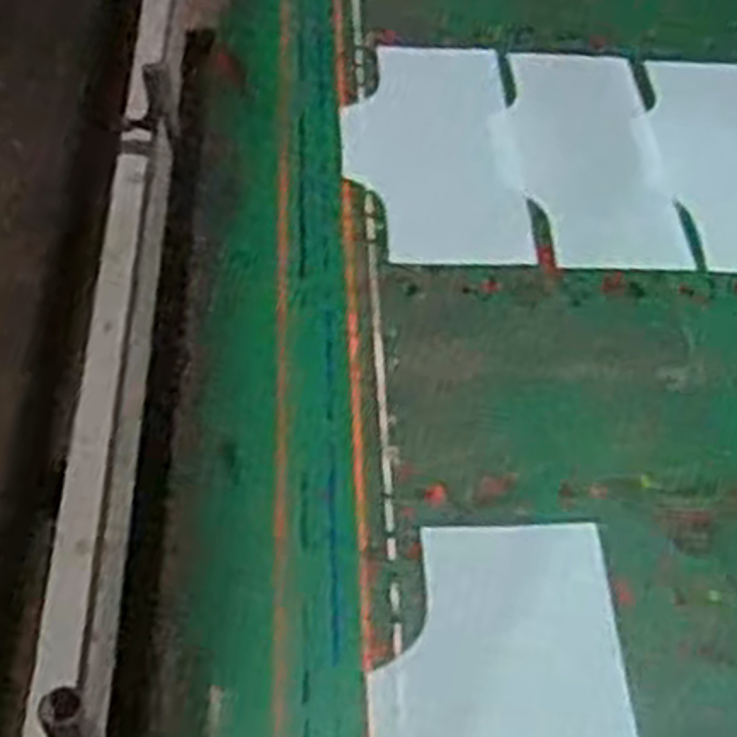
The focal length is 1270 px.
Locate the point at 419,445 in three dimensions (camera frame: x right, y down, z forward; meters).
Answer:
(0.032, 0.047, 0.786)

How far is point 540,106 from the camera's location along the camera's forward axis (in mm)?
1094

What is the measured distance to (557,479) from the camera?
0.760 m

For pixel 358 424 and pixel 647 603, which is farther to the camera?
pixel 358 424

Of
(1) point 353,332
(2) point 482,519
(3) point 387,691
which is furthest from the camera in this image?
(1) point 353,332

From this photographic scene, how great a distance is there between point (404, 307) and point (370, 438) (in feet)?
0.407

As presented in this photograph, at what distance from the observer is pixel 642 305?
2.892 feet

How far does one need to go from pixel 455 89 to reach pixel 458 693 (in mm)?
606

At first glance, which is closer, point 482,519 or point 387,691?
point 387,691

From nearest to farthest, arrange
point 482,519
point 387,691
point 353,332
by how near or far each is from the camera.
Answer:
1. point 387,691
2. point 482,519
3. point 353,332

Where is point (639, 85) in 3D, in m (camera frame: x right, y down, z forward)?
(0.233, -0.244, 1.084)

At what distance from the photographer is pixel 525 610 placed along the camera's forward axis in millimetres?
697

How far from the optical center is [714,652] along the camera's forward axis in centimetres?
68.1

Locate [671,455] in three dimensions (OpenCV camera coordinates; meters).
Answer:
(0.188, 0.054, 0.774)

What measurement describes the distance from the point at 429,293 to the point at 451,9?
595mm

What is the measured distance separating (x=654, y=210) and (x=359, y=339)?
1.035ft

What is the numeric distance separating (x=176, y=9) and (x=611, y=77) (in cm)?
39.1

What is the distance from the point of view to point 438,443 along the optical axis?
78.5 cm

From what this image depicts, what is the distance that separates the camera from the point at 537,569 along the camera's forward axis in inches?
28.24

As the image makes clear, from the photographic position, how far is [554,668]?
2.199 ft

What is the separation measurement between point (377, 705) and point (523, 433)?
21.2 centimetres

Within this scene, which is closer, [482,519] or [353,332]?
[482,519]

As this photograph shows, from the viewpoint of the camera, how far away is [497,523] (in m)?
0.739
